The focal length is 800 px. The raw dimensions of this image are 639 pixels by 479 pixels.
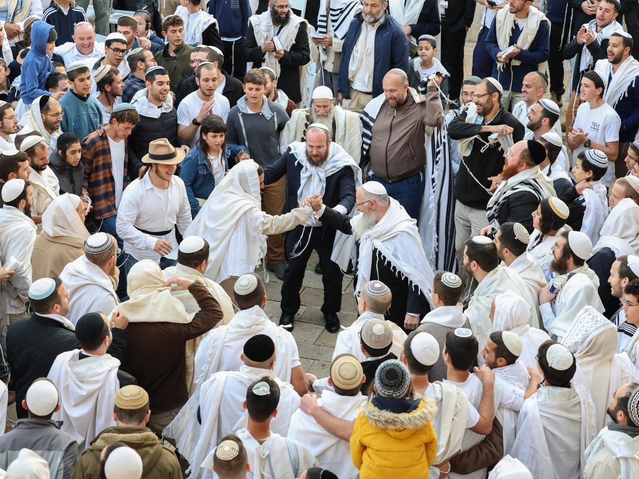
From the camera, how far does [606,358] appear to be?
4587mm

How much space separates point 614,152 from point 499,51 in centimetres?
227

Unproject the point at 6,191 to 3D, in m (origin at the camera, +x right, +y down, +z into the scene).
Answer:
(-2.31, -0.36, 5.92)

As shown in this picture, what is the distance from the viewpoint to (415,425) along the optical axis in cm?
361

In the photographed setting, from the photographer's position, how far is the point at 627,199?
6493 mm

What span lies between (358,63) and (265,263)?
2754mm

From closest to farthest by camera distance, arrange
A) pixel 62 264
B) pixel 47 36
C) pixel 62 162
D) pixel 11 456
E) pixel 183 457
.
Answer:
pixel 11 456
pixel 183 457
pixel 62 264
pixel 62 162
pixel 47 36

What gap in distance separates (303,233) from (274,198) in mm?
956

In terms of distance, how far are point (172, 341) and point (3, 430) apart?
3.47 ft

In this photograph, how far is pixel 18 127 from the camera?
758cm

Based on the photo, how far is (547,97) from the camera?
12.0 m

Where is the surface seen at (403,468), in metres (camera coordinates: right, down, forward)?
(0.39, 1.05, 3.63)

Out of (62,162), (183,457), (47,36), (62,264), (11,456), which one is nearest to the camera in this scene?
(11,456)

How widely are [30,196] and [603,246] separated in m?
4.46

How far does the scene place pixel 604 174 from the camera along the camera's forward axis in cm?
781

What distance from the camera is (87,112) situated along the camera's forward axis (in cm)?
775

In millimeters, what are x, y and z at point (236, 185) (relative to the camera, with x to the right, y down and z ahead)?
(-702, -461, 6780)

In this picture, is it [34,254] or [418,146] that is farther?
[418,146]

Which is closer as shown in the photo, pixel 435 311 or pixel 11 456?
pixel 11 456

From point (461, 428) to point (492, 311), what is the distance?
4.33 feet

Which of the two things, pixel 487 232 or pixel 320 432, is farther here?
pixel 487 232

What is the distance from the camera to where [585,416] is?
423 cm

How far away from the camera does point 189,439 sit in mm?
4605
